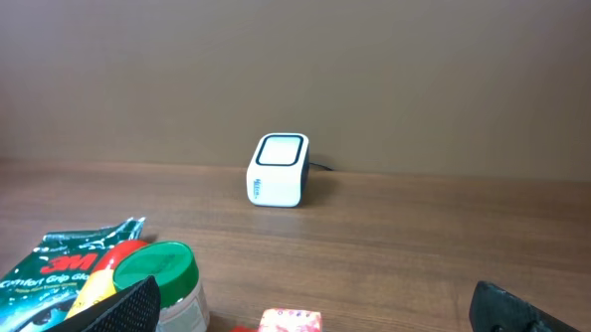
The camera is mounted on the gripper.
(1) To switch this shot from landscape to portrait, suppose you rotate it a quarter turn to the right, clockwise. Would the teal pack at column 41, row 286 then sit below or above the green lid at column 162, row 259?
Solution: above
(2) Would the green lid at column 162, row 259 get closer to the centre if the camera's view shifted left?
Solution: yes
(3) Would the teal pack at column 41, row 286 be in the half of this photo touching the neighbouring image if the neighbour went on the left?
Solution: yes
